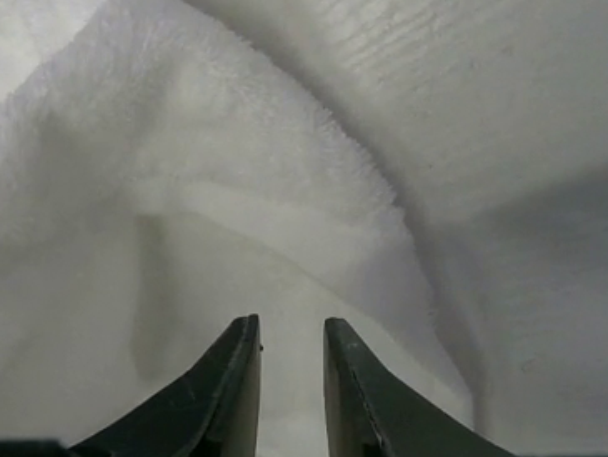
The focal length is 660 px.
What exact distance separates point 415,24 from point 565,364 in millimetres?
101

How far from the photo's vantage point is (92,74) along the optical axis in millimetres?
197

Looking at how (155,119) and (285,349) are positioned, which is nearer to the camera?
(155,119)

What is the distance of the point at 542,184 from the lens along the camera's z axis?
0.539ft

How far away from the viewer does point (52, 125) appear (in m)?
0.196

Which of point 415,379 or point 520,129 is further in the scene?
point 415,379

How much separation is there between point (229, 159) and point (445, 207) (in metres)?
0.069

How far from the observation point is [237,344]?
11.8 cm

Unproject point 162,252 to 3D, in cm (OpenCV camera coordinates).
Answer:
(-5.2, 0.9, 24.1)

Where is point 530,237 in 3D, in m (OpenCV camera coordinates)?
(0.059, 0.002, 0.172)

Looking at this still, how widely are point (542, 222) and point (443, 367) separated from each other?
61mm

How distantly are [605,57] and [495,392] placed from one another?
0.104 metres

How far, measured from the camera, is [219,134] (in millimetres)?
202

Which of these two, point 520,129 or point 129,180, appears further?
point 129,180

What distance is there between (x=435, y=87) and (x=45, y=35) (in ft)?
0.473

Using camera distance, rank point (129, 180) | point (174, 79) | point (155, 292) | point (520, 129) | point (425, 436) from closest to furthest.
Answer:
point (425, 436) → point (520, 129) → point (174, 79) → point (129, 180) → point (155, 292)

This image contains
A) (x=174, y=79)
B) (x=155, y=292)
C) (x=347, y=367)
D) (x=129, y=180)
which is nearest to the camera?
(x=347, y=367)

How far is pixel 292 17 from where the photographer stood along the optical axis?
186 mm

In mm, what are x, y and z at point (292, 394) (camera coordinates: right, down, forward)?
(-5, 64, 250)

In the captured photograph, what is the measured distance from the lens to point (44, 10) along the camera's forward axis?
0.762 ft

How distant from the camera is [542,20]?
0.149m

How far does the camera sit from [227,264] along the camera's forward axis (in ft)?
0.758

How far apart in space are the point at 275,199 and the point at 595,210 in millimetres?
93
